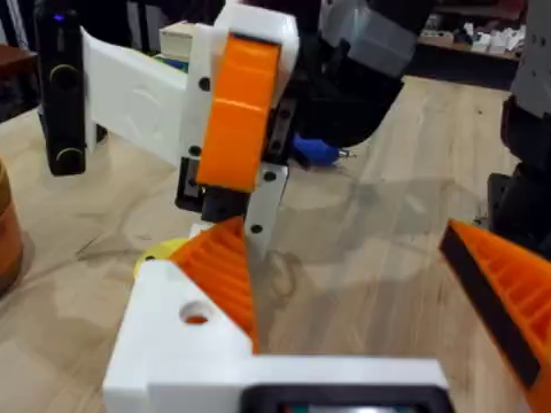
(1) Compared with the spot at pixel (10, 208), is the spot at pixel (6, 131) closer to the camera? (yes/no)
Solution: No
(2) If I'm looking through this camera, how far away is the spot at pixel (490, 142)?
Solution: 668 millimeters
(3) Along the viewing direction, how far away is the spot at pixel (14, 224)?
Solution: 350 millimeters
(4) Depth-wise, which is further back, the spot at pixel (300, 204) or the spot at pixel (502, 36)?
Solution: The spot at pixel (502, 36)
